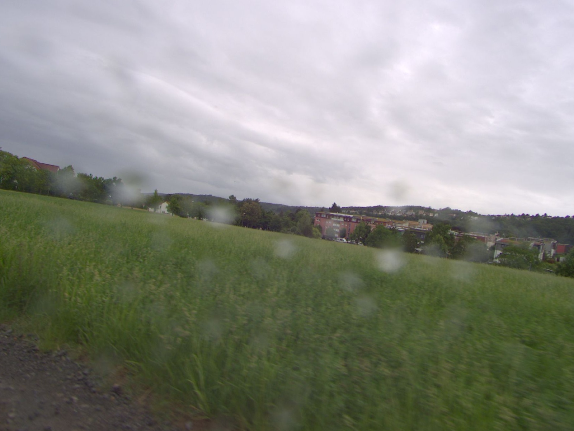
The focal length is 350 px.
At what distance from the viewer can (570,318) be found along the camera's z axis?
6.18 m

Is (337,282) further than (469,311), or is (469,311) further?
(337,282)

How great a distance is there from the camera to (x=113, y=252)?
7556 mm

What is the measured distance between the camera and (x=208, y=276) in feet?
19.9

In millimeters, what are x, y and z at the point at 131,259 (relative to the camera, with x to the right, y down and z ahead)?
(-2985, 815, 6925)

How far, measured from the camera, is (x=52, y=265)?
533 cm

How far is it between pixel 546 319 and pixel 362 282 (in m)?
3.54

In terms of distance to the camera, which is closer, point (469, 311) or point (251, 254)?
point (469, 311)

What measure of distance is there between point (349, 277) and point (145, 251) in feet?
14.5

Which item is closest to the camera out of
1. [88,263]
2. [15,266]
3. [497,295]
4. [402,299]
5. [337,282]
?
[15,266]

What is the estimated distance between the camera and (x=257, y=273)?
717 centimetres

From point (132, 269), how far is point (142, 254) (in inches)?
53.4

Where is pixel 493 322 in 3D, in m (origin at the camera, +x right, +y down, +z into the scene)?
(3.35, 1.67, 5.57)

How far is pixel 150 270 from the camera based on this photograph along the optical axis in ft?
18.9

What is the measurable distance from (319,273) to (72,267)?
473cm

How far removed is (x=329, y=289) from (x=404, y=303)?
4.24 feet

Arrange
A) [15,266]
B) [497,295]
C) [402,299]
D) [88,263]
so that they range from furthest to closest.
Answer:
1. [497,295]
2. [402,299]
3. [88,263]
4. [15,266]

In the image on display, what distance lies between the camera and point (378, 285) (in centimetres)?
765

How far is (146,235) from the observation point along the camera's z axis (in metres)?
11.0

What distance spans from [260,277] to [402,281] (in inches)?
159

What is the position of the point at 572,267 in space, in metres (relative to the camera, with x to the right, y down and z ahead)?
(57.68, 9.99, 68.85)

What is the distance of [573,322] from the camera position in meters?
6.17

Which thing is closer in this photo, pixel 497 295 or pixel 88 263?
pixel 88 263
